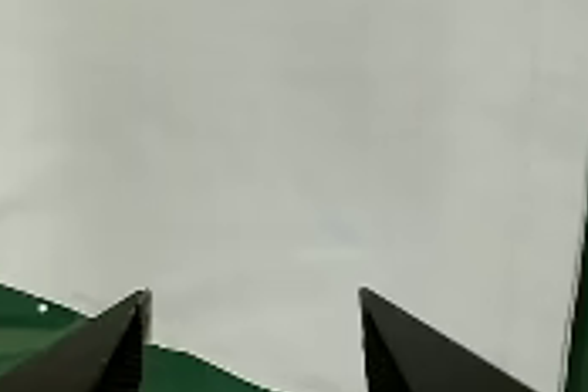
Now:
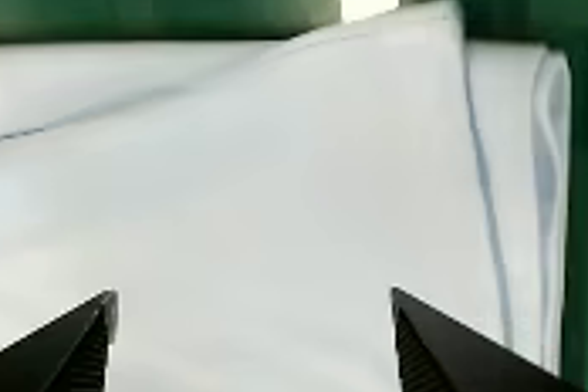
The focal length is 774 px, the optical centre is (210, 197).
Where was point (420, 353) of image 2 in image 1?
on the gripper
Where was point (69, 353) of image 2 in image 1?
on the gripper
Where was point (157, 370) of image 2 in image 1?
[284, 87]
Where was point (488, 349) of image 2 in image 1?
on the gripper
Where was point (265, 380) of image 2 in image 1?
[415, 85]
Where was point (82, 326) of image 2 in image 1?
on the gripper
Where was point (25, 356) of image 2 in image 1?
on the gripper
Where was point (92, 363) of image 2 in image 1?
on the gripper
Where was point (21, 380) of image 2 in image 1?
on the gripper
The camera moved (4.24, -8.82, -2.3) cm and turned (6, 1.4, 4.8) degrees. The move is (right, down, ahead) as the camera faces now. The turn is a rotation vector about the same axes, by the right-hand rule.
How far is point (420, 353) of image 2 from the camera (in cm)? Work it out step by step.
In image 1: it moves with the camera, so can't triangulate
Depth by eye ≈ 14.3 cm
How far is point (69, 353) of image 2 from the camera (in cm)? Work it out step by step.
In image 1: it moves with the camera, so can't triangulate
Depth by eye ≈ 13.6 cm
